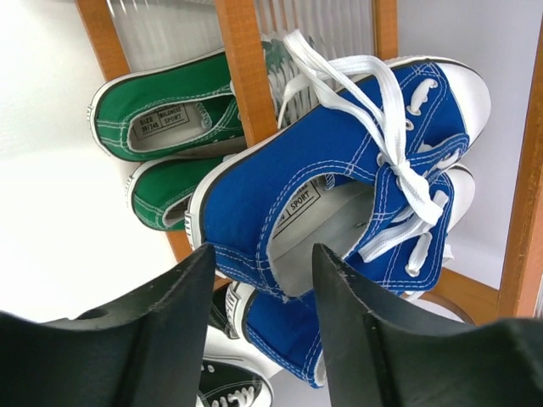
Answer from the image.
> What distance separates the surface at <188, 345> from the camera? (in cm)
9.8
> the camera and the surface at <189, 376> more than 5 cm apart?
yes
> Length of the straight line joining the surface at <44, 224> and the surface at <475, 47>? (in cm)
38.5
